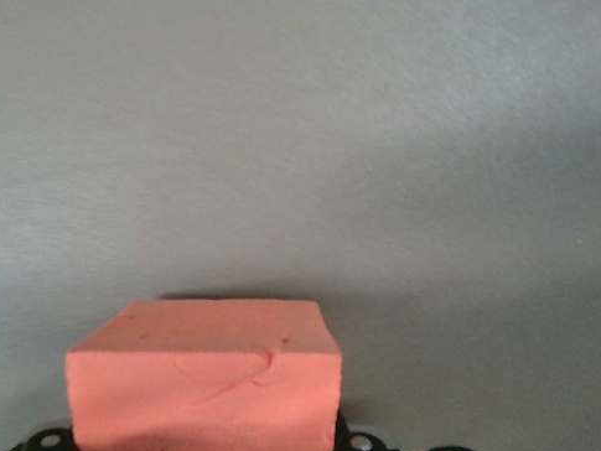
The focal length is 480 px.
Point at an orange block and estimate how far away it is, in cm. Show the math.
Position in the image: (205, 400)
Edges: (72, 412), (336, 412)
Span in the image = 336 - 72 = 264 px
Real span ≈ 5.9 cm
Depth = focal length · real span / span in the image = 480 · 5.9 / 264 = 10.7 cm
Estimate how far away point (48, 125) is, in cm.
17.0
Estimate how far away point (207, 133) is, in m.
0.164
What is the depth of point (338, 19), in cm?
15.7
